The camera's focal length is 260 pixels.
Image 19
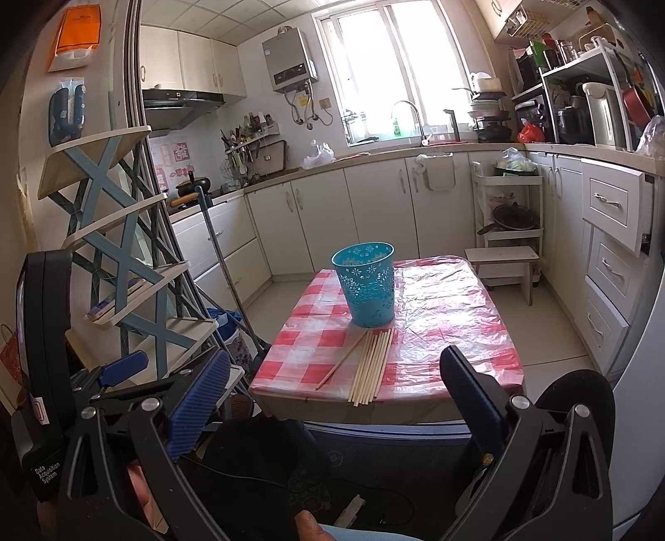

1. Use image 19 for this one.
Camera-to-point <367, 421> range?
39.6 cm.
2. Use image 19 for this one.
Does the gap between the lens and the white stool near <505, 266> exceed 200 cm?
No.
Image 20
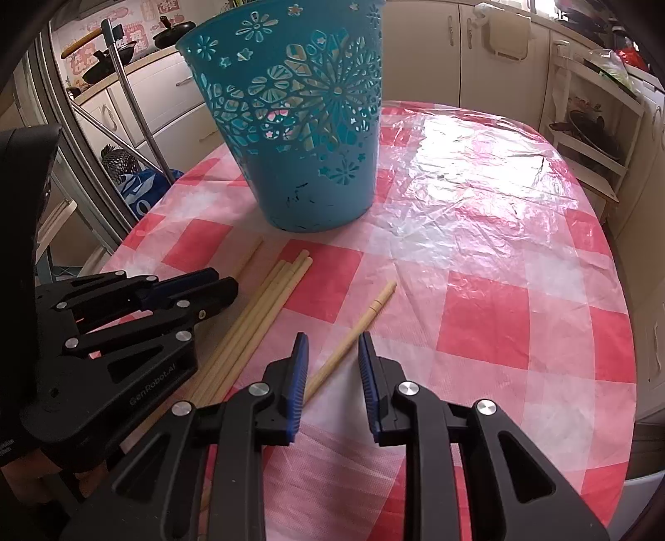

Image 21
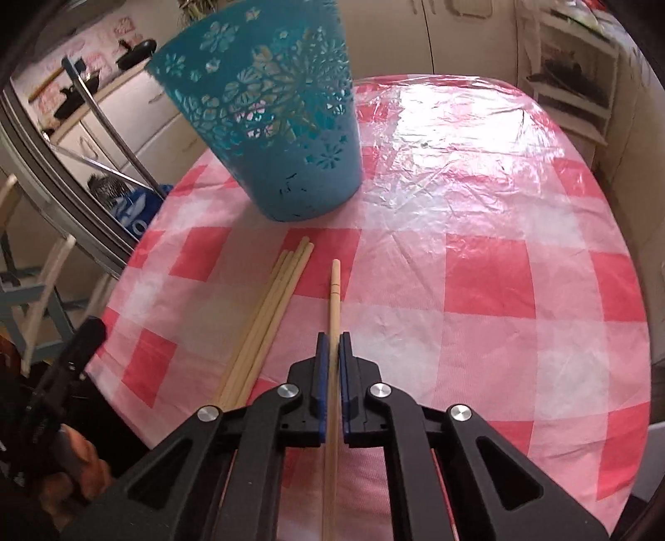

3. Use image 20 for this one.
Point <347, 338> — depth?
13.4 cm.
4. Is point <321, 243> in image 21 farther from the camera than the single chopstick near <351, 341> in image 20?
Yes.
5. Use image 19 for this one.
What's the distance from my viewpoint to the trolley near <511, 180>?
94.4 cm.
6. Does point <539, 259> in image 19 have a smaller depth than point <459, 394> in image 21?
No.
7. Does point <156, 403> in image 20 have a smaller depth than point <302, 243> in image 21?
Yes.
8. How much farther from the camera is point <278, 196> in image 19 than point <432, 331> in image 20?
152.8 cm.
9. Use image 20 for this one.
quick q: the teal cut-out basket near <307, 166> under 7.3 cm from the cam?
No.
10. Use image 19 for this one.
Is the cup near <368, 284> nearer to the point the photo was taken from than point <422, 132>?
Yes.
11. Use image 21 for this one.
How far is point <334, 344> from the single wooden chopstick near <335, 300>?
2.8 cm.
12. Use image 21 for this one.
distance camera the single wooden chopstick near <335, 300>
14.6 cm.
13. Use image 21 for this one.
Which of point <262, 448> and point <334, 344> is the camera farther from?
Point <334, 344>.
